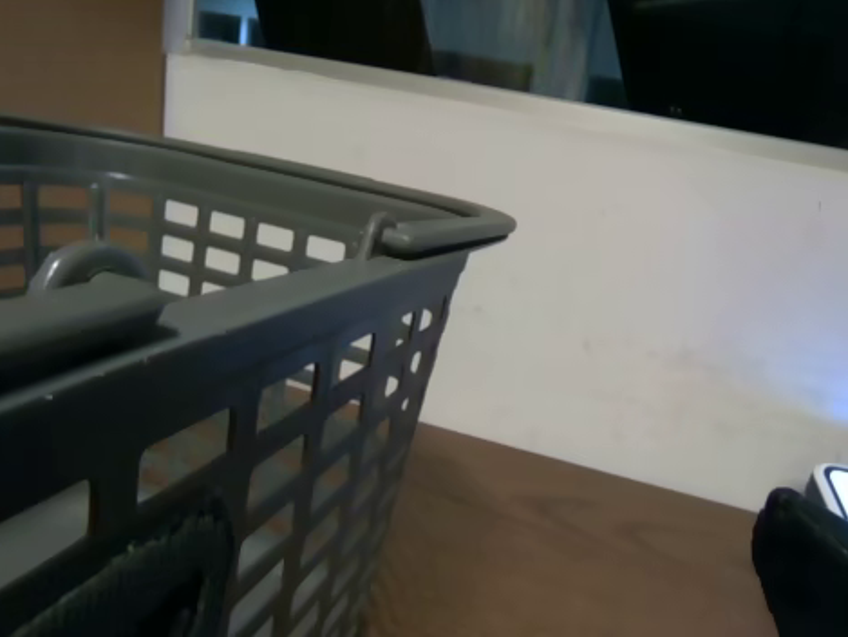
The approach-axis offset between the TCP and the basket at (170, 373) is 0.2 inches.
The vertical component of the basket at (170, 373)'s offset from the gripper axis, in the wrist image, is 1.0 inches up.
